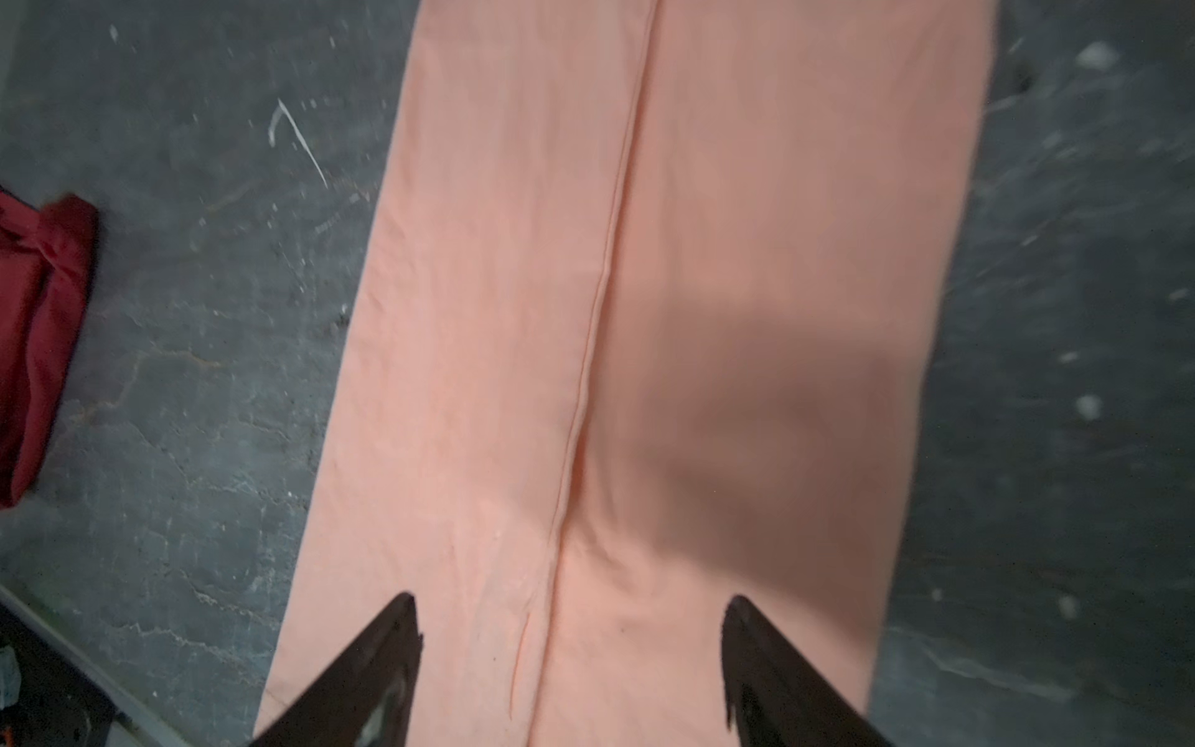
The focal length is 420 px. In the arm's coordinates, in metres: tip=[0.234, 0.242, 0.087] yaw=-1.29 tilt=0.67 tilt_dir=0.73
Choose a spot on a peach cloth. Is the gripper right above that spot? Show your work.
Peach cloth: pixel (624, 424)
Where the gripper would land: (627, 538)
Offset right in the image ≈ -0.001 m
Offset up in the image ≈ 0.041 m
Image right, in the arm's axes = (cos(yaw), sin(yaw)) = (cos(-1.29), sin(-1.29)) = (0.277, -0.961)
Image up, in the arm's axes = (-sin(yaw), cos(yaw)) = (0.961, 0.277)
Move = offset right · image right + offset up · image up = -0.001 · (0.277, -0.961) + 0.041 · (0.961, 0.277) = (0.039, 0.012) m
New position = tip + move = (0.234, 0.242) + (0.039, 0.012) = (0.273, 0.254) m
Length of the move = √(0.039² + 0.012²) = 0.041 m
Lined up (within 0.02 m)? 0.041 ≥ 0.02, so no
